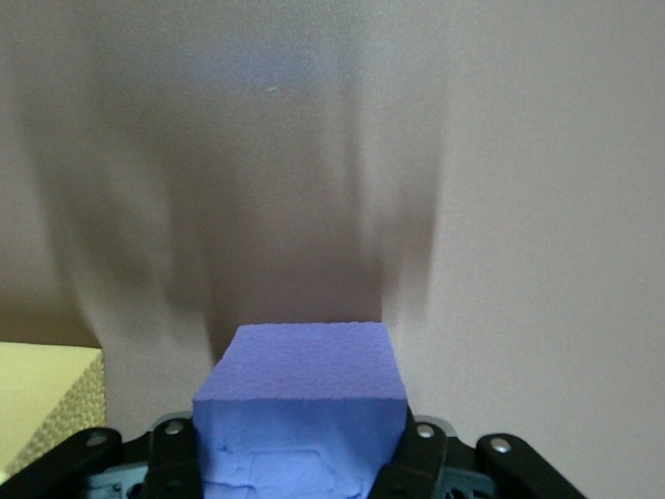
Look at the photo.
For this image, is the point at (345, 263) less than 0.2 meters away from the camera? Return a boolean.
true
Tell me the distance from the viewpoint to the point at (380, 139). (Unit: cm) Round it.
14 centimeters
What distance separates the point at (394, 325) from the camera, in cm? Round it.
17 centimeters
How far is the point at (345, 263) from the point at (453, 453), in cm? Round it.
8 centimeters
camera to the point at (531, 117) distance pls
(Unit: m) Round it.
0.15 meters
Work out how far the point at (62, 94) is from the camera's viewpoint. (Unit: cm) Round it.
13 centimeters
